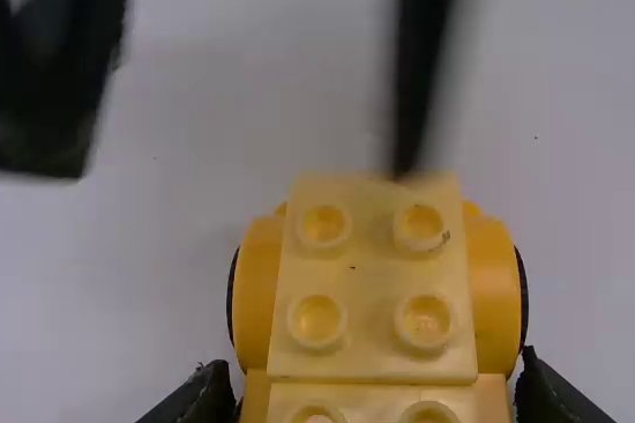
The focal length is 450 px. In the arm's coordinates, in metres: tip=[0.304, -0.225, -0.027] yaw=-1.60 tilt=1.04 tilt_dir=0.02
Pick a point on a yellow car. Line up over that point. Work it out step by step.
Yellow car: at (371, 277)
Going straight down, the gripper lands at: (366, 388)
Error right in the picture ≈ 0.004 m
Error up in the picture ≈ 0.010 m
Picture right, in the arm's axes = (cos(yaw), sin(yaw)) = (cos(-1.60), sin(-1.60)) = (-0.029, -1.000)
Picture up, in the arm's axes = (-sin(yaw), cos(yaw)) = (1.000, -0.029)
Move = error right × picture right + error up × picture up = 0.004 × (-0.029, -1.000) + 0.010 × (1.000, -0.029) = (0.010, -0.004) m
Goal = tip + move = (0.304, -0.225) + (0.010, -0.004) = (0.314, -0.229) m
Length of the move = √(0.010² + (-0.004)²) = 0.011 m
Lined up before the move (within 0.02 m)? 0.011 < 0.02, so yes
